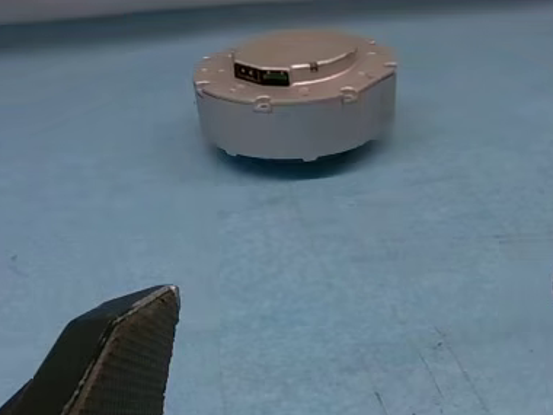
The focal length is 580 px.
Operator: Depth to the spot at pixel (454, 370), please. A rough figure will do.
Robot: 18 cm
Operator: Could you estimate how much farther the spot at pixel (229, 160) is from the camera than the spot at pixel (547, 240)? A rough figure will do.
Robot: 7 cm
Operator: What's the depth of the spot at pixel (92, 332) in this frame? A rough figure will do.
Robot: 8 cm
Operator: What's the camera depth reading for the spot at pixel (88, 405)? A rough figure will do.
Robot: 7 cm
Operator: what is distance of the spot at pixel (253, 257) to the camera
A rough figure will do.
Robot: 24 cm
